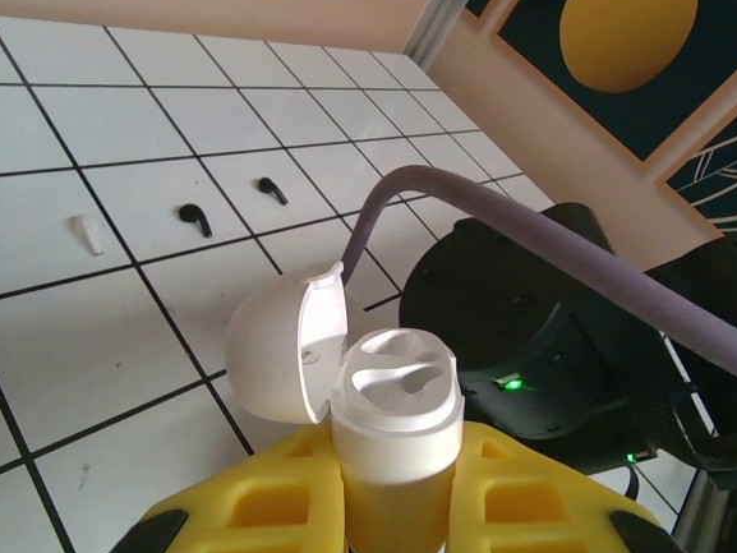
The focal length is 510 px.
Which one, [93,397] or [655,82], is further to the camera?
[655,82]

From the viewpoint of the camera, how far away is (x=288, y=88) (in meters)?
0.606

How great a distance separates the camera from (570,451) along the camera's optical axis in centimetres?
19.4

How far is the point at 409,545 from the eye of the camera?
7.9 cm

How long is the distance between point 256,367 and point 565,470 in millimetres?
51

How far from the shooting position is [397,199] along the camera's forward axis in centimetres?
55.7

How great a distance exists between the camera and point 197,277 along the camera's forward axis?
0.374m

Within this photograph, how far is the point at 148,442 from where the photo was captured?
0.944 ft

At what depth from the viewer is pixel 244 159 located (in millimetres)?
485

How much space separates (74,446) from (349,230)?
0.290 meters

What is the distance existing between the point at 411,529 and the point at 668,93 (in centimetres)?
76.8

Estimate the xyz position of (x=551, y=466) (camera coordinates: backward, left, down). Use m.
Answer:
(-0.077, -0.028, 0.029)

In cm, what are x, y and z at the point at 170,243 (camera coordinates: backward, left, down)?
(-38.2, 14.8, -2.5)

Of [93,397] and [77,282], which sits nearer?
[93,397]

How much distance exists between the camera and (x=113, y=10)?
0.521 m

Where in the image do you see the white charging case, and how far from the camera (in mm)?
(397, 410), 75 mm

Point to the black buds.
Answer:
[196, 219]

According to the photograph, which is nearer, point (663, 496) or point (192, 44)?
point (663, 496)

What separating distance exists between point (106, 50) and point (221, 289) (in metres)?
0.298
